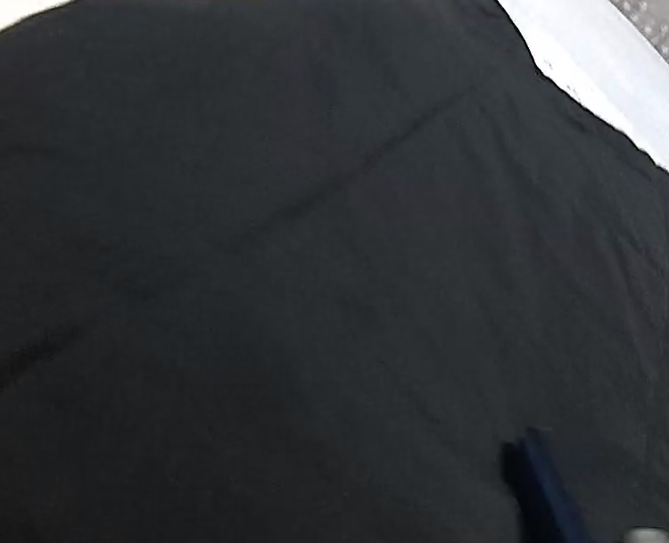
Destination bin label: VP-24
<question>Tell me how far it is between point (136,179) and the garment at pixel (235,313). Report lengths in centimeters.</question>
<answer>3.6 centimeters</answer>
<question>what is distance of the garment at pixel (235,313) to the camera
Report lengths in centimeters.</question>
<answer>10.2 centimeters</answer>
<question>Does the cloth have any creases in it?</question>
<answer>Yes, a few creases.</answer>
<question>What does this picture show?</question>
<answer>A close view of a black piece of cloth with some creases, lying over a white surface, with a dark blue object poking in at the bottom right.</answer>
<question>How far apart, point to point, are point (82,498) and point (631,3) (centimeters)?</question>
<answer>242.4 centimeters</answer>
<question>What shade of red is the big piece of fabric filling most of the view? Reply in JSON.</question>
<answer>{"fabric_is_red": false, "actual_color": "black"}</answer>
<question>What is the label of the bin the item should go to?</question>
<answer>VP-24</answer>
